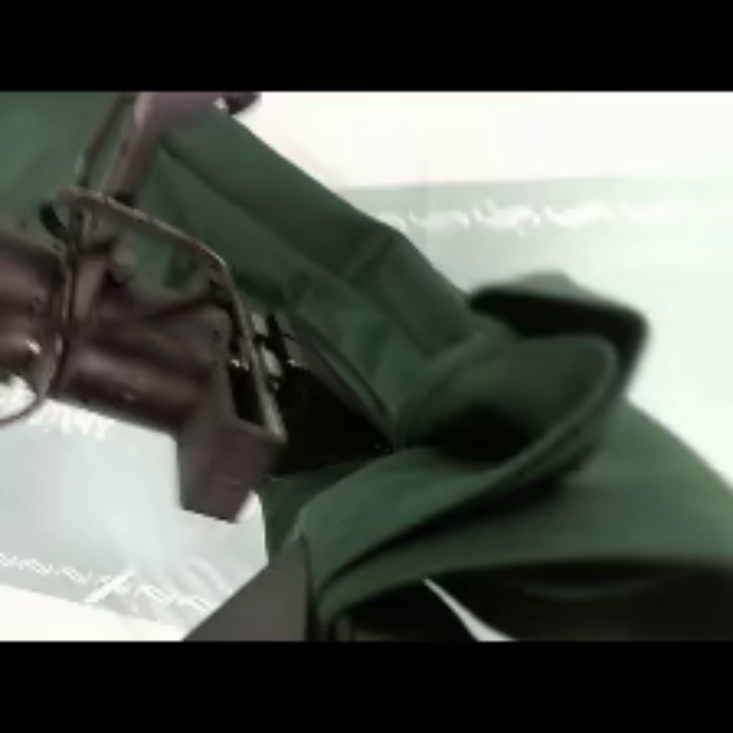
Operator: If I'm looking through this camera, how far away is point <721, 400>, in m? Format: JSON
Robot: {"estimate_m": 0.352}
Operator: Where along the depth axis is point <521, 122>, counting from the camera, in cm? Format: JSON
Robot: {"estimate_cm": 38.2}
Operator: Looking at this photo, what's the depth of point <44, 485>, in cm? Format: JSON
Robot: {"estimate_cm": 53.1}
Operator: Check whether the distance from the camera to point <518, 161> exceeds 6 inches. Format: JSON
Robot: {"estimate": true}
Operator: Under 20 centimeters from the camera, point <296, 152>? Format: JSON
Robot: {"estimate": false}
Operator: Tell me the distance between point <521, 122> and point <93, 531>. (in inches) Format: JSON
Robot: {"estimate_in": 14.6}
